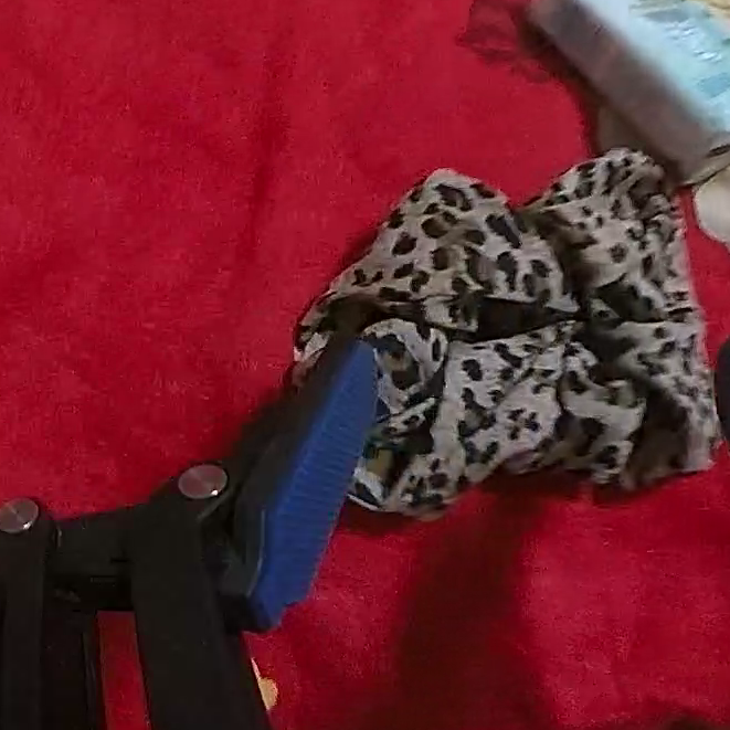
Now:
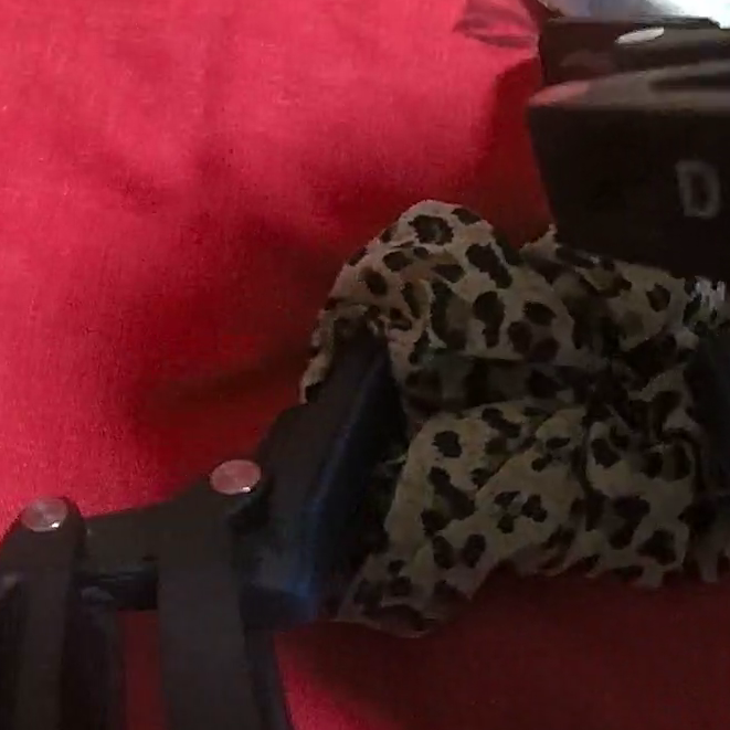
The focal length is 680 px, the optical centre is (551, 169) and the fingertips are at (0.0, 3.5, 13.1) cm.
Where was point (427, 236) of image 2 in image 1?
[450, 201]
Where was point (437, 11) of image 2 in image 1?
[446, 26]
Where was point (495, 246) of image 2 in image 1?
[508, 216]
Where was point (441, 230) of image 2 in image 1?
[461, 198]
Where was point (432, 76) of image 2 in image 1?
[442, 80]
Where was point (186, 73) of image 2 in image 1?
[250, 67]
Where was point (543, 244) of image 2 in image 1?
[537, 206]
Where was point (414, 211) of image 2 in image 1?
[435, 179]
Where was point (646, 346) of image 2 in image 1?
[608, 290]
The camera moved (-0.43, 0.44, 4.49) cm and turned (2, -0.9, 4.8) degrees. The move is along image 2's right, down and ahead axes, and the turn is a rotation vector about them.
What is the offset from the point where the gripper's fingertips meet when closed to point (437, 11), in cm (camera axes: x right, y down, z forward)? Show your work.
In image 1: (446, 26)
Lens distortion: small
Corrected for the turn = (446, 26) rotated by (-2, 0.9, -4.8) degrees = (447, 60)
Parallax in y = 60 - 11 = 49 px
Pixels from centre = 60 - 169 = -109 px
Depth = (focal length · move down - pixels from centre · move ahead) / parallax = (680 · 0.44 - (-109) · 4.49) / 49 = (299.2 - (-489.41)) / 49 = 788.61 / 49 = 16.1 cm
Right of the camera ≈ -2.8 cm
Down from the camera ≈ -3.9 cm
From the fingertips = (right, down, depth) - fingertips = (-2.8, -3.9, 16.1) - (0.0, 3.5, 13.1) = (-2.8, -7.4, 3.0) cm
Between the fingers? no
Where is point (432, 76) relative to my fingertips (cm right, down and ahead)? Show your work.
In image 1: (442, 80)
Lens distortion: small
Corrected for the turn = (442, 80) rotated by (-2, 0.9, -4.8) degrees = (447, 113)
Parallax in y = 113 - 76 = 37 px
Pixels from centre = 113 - 169 = -56 px
Depth = (focal length · move down - pixels from centre · move ahead) / parallax = (680 · 0.44 - (-56) · 4.49) / 37 = (299.2 - (-251.44)) / 37 = 550.64 / 37 = 14.9 cm
Right of the camera = (x - centre x) · depth / focal length = (432 - 551) · 14.9 / 680 = -2.6 cm
Down from the camera = (y - centre y) · depth / focal length = (76 - 169) · 14.9 / 680 = -2.0 cm
From the fingertips = (right, down, depth) - fingertips = (-2.6, -2.0, 14.9) - (0.0, 3.5, 13.1) = (-2.6, -5.5, 1.8) cm
Between the fingers? no
